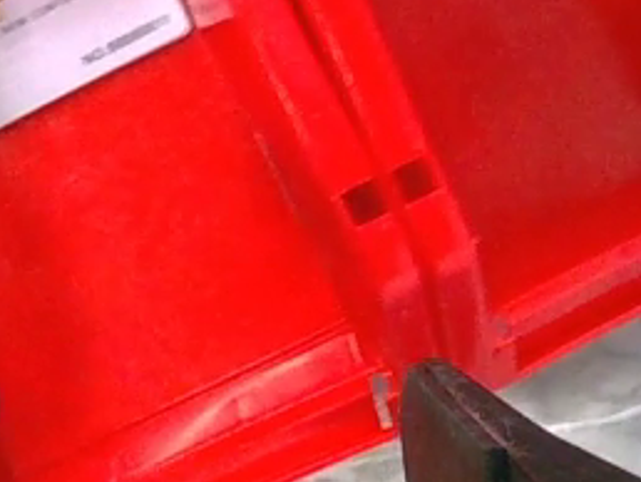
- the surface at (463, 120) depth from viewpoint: 0.259 metres
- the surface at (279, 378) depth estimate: 0.240 metres
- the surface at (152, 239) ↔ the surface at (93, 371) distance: 0.038 metres
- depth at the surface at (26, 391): 0.251 metres
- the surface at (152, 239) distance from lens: 0.253 metres
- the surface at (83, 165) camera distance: 0.250 metres
